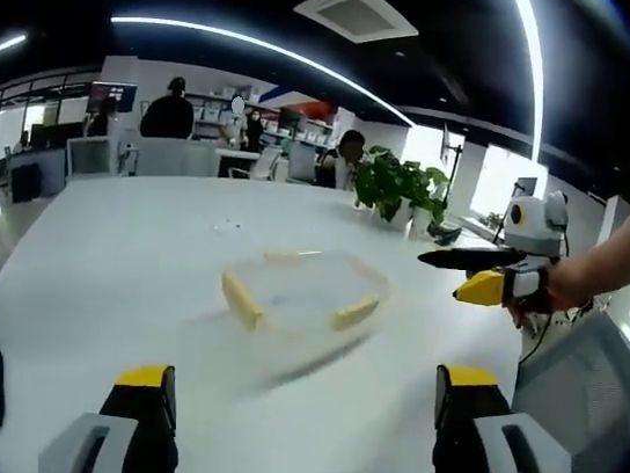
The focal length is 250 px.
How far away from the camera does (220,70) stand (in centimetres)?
400.9

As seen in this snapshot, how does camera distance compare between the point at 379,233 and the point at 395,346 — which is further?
the point at 379,233

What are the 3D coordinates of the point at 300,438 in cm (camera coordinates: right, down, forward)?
(-1.1, 15.2, 13.9)

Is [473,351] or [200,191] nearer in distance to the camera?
[473,351]

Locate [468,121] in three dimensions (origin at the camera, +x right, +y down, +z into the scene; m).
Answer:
(3.432, -2.679, 4.303)

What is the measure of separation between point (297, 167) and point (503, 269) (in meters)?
2.72

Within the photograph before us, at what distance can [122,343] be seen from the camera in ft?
0.54

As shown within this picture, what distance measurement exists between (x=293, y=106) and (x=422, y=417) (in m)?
5.98

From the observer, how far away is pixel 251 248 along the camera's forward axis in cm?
43.8

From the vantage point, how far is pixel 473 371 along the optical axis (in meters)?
0.08

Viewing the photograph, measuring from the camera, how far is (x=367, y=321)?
31.2cm

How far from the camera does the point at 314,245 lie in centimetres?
52.8

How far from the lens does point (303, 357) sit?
227 millimetres

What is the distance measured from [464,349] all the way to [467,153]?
19.167 ft

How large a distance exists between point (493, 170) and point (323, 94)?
4.30m

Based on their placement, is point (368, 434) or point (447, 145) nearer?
point (368, 434)

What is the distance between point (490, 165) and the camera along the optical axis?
13.954ft
